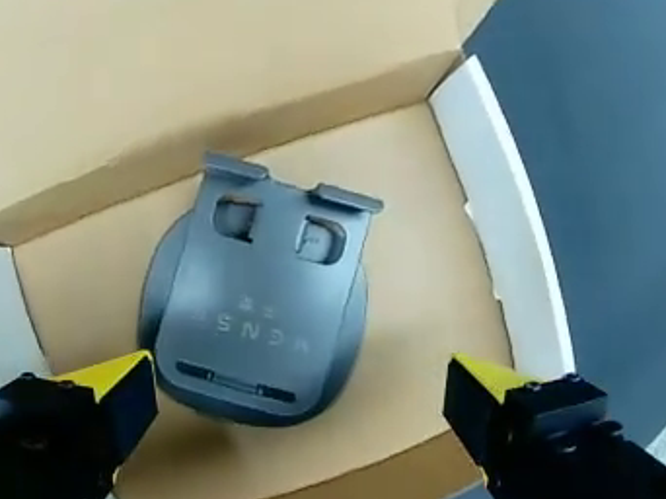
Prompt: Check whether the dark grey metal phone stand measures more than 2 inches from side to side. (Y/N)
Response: Y

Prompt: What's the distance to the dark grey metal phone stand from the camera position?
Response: 5 inches

